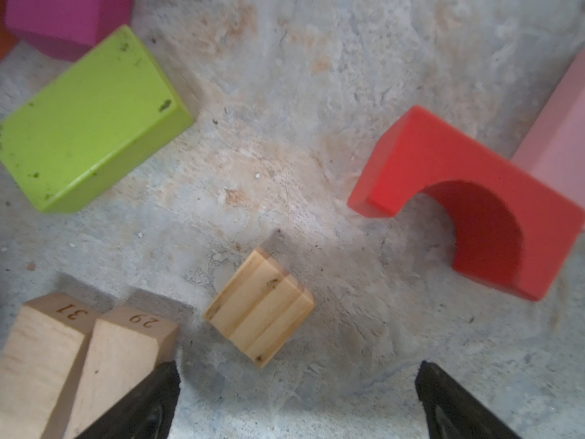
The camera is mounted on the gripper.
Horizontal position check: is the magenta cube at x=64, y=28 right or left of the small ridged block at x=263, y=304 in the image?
left
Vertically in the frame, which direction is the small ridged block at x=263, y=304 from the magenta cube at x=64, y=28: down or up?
down
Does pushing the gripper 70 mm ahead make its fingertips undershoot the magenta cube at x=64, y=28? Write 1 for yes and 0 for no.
0
